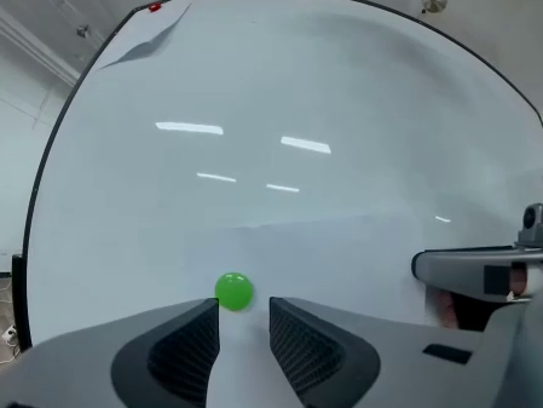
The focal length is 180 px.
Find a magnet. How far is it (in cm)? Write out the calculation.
Pixel: (234, 289)
Endpoints: (214, 292), (253, 292)
Size in pixels = 253 - 214 = 39 px
Actual size ~ 3.1 cm
Distance = focal length * actual size / size in pixels = 180 * 3.1 / 39 = 14.3 cm
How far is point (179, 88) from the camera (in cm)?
18.1
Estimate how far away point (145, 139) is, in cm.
17.3
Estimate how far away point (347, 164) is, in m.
0.150
